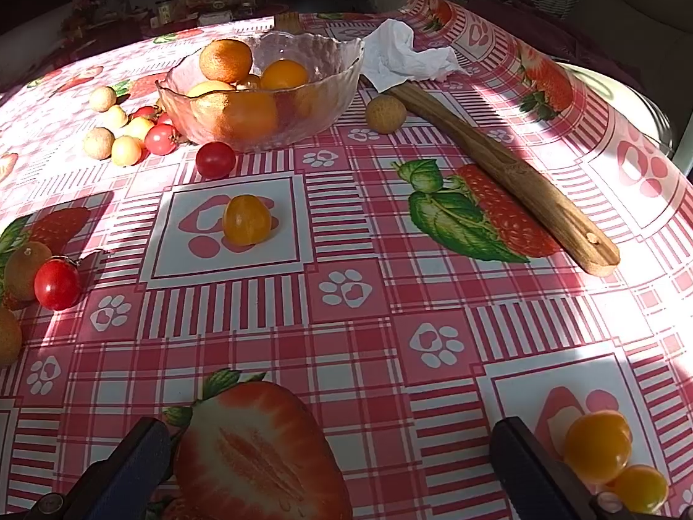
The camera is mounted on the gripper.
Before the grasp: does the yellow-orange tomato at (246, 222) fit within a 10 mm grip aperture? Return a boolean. false
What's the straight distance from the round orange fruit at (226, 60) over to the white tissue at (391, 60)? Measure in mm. 128 mm
